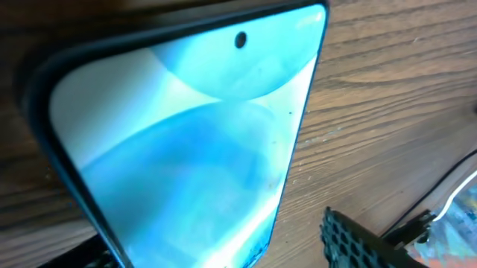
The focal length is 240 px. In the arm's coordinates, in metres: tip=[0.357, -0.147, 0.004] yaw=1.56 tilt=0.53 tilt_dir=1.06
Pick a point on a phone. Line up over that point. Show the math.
Phone: pixel (162, 106)
Where the gripper would land: (218, 186)
Gap right in the image ≈ -0.018 m
Gap up in the image ≈ 0.057 m
Image right, in the arm's axes = (cos(yaw), sin(yaw)) = (cos(1.56), sin(1.56)) = (0.011, 1.000)
Image up, in the arm's axes = (-sin(yaw), cos(yaw)) = (-1.000, 0.011)
Move = gap right × image right + gap up × image up = -0.018 × (0.011, 1.000) + 0.057 × (-1.000, 0.011) = (-0.057, -0.017) m
Target = tip + move = (0.357, -0.147) + (-0.057, -0.017) = (0.300, -0.164) m
Distance to move = √((-0.057)² + (-0.017)²) = 0.059 m
Lined up already (within 0.02 m)? 0.059 ≥ 0.02, so no
